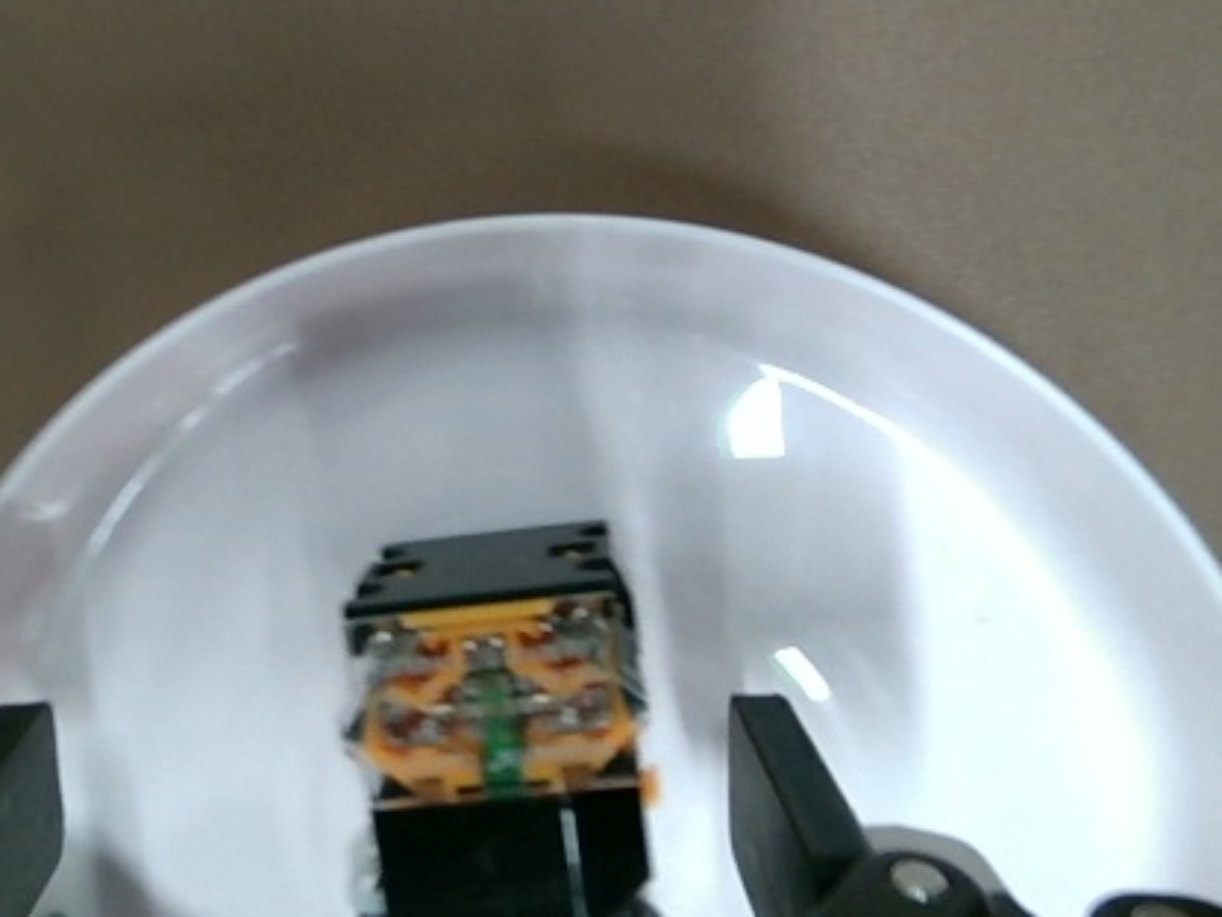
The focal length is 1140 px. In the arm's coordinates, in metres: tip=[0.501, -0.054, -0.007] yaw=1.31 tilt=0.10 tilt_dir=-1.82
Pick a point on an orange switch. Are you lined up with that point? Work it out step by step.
Orange switch: pixel (497, 724)
Where the gripper would land: (393, 718)
Gap right in the image ≈ 0.017 m
Gap up in the image ≈ 0.014 m
Image right, in the arm's axes = (cos(yaw), sin(yaw)) = (cos(1.31), sin(1.31)) = (0.258, 0.966)
Image up, in the arm's axes = (-sin(yaw), cos(yaw)) = (-0.966, 0.258)
Move = gap right × image right + gap up × image up = 0.017 × (0.258, 0.966) + 0.014 × (-0.966, 0.258) = (-0.009, 0.020) m
Goal = tip + move = (0.501, -0.054) + (-0.009, 0.020) = (0.492, -0.034) m
Length of the move = √((-0.009)² + 0.020²) = 0.022 m
Lined up (within 0.02 m)? 0.022 ≥ 0.02, so no
